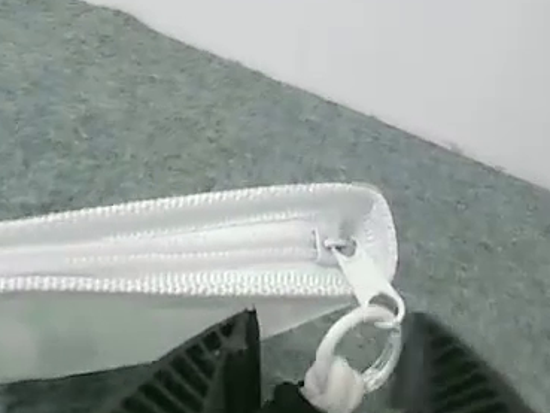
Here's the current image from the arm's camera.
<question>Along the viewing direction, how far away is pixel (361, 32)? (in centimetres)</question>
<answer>The camera is 50.9 centimetres from pixel (361, 32).</answer>
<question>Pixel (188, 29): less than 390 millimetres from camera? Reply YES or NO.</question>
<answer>NO</answer>
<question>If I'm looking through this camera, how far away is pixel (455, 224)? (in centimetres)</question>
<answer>The camera is 46.1 centimetres from pixel (455, 224).</answer>
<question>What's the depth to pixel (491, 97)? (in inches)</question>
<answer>The depth is 19.3 inches.</answer>
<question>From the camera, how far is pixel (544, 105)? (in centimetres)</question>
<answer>It's roughly 47.7 centimetres from the lens.</answer>
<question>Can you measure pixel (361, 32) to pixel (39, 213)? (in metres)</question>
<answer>Around 0.267 metres, point to point.</answer>
